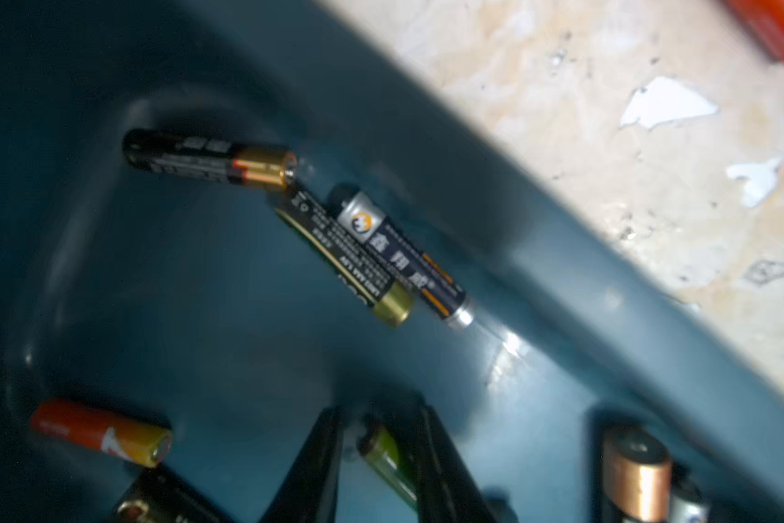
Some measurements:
- Any idea how far the red battery seen at column 134, row 440 is from the black copper-ended battery seen at column 206, row 158 in millimeters? A rough figure will do. Number only.
= 88
- the black copper-ended battery seen at column 206, row 158, width
In millimeters, please. A rough figure will do. Number only.
= 10
- The red battery seen at column 134, row 440, length end to end in millimeters? A rough figure will do. Number only.
= 46
- How long is the black copper-ended battery seen at column 206, row 158 please in millimeters? A rough figure will do. Number only.
= 47
